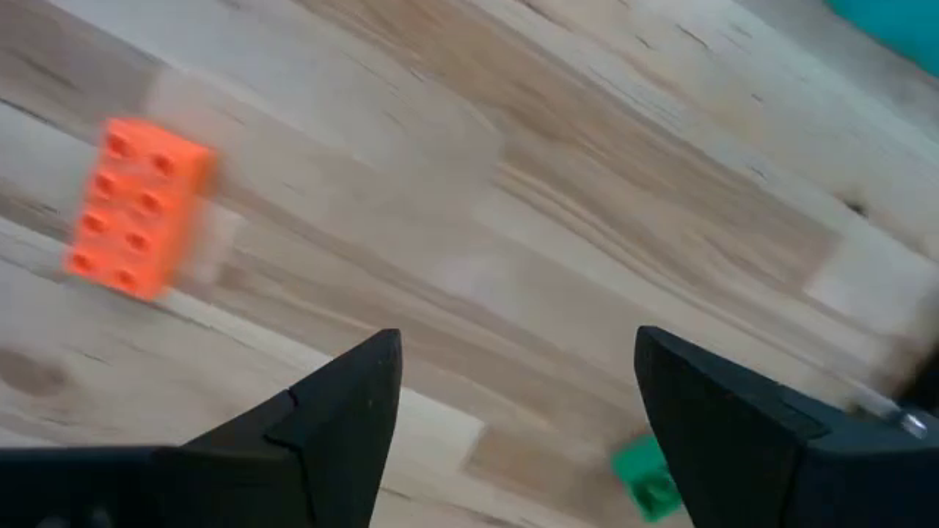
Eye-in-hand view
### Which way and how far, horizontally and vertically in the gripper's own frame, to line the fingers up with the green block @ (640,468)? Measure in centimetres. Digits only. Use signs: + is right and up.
[7.3, -12.9]

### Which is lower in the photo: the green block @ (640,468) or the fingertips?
the green block @ (640,468)

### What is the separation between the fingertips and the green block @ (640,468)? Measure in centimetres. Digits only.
17.8

